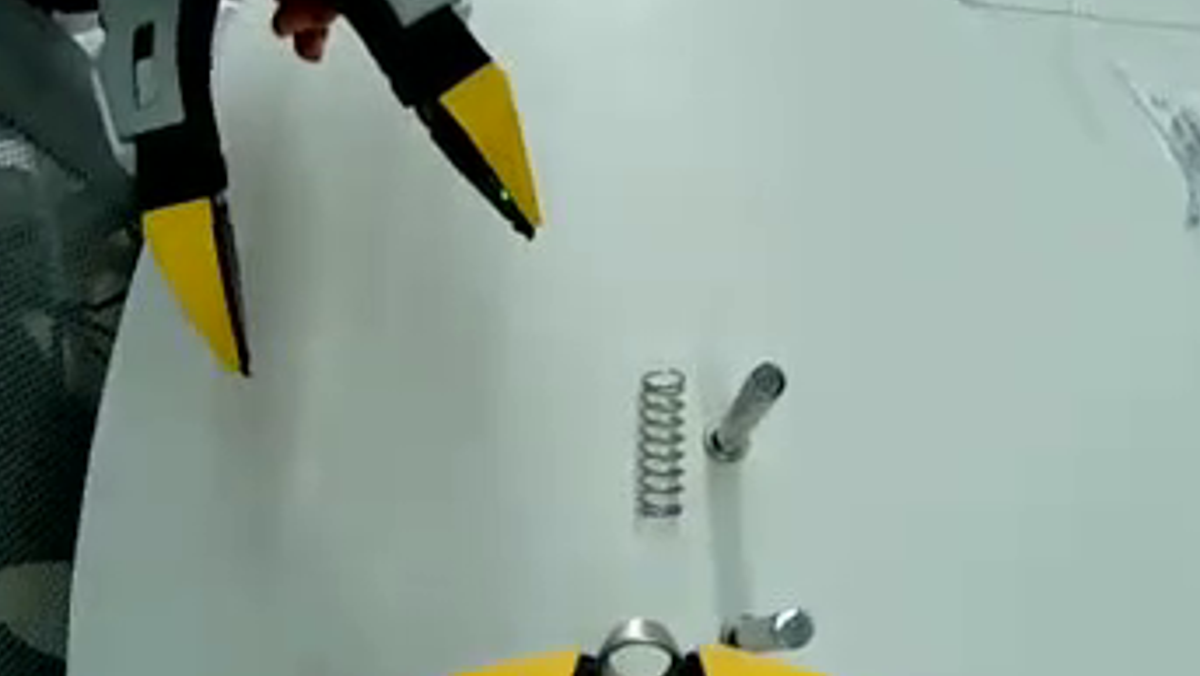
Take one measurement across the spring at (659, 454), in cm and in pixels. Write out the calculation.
Actual span ≈ 5.5 cm
Opposite edges: (659, 369), (659, 516)
Span in pixels = 516 − 369 = 147 px
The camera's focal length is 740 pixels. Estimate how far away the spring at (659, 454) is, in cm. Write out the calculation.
Distance = focal length × actual span ÷ span in pixels = 740 × 5.5 ÷ 147 = 27.7 cm
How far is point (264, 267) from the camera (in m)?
0.28
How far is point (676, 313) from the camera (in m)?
0.29
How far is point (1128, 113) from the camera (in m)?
0.40
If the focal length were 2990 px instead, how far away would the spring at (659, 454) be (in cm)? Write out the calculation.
Distance = focal length × actual span ÷ span in pixels = 2990 × 5.5 ÷ 147 = 111.9 cm
